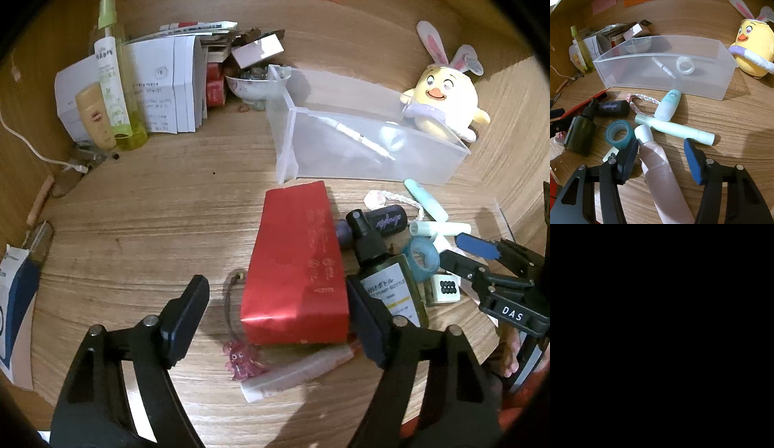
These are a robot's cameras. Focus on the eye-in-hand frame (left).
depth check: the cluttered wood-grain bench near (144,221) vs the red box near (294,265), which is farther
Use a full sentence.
From the camera's viewpoint, the farther of the cluttered wood-grain bench near (144,221) and the red box near (294,265) is the cluttered wood-grain bench.
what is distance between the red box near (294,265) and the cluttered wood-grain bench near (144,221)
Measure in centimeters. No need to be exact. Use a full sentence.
The distance of the red box near (294,265) from the cluttered wood-grain bench near (144,221) is about 14 cm.
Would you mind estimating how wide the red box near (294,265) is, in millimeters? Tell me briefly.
In reality, the red box near (294,265) is 53 mm wide.
